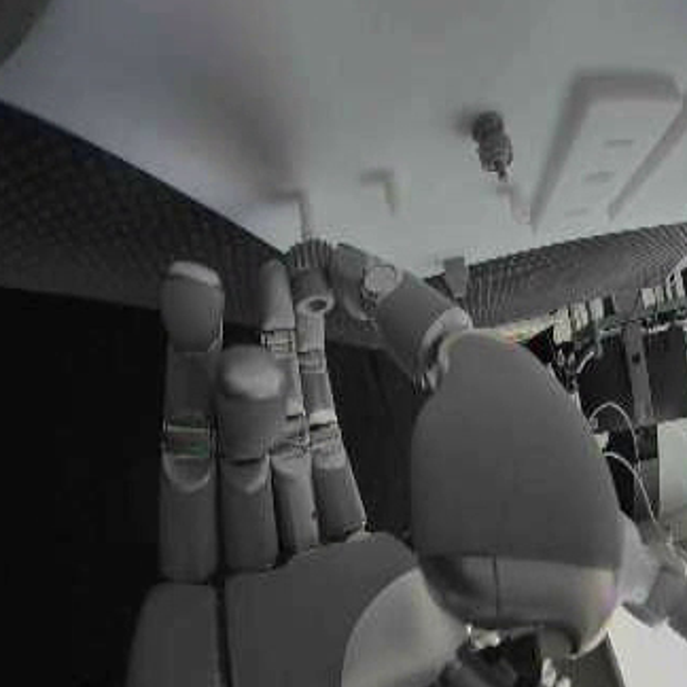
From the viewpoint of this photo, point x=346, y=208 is 0.145 m away.
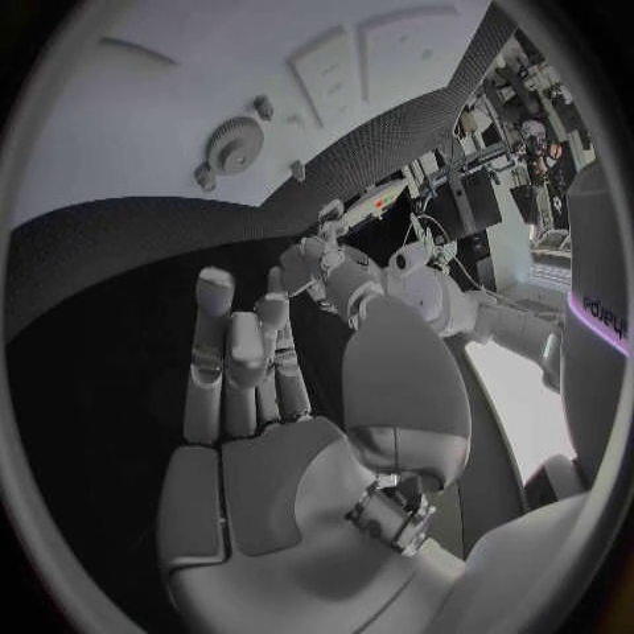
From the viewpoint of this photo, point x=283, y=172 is 0.245 m away.
